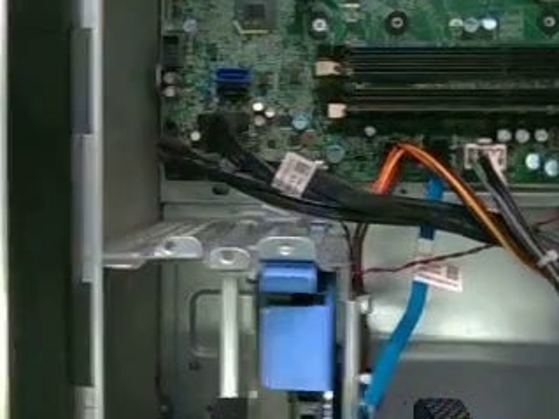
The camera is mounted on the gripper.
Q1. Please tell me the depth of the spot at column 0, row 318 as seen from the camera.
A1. ~399 millimetres

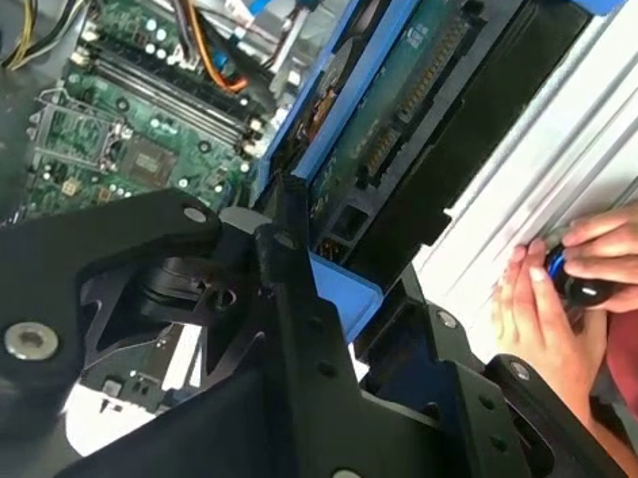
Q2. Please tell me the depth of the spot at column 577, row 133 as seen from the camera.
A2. ~473 millimetres

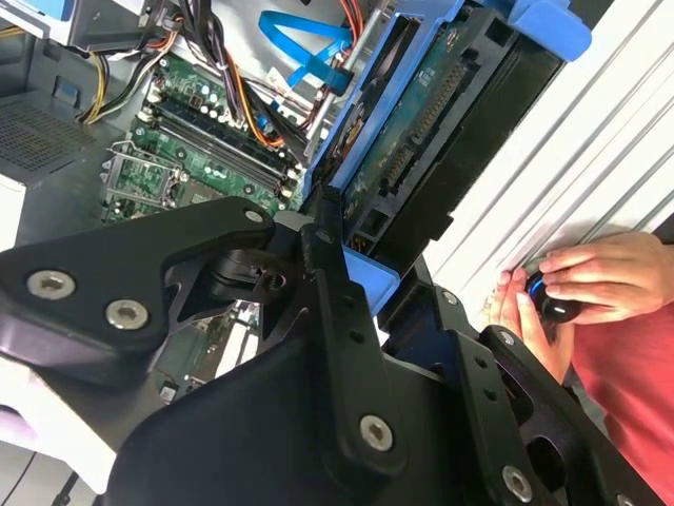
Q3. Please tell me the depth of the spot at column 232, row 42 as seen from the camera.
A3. ~386 millimetres

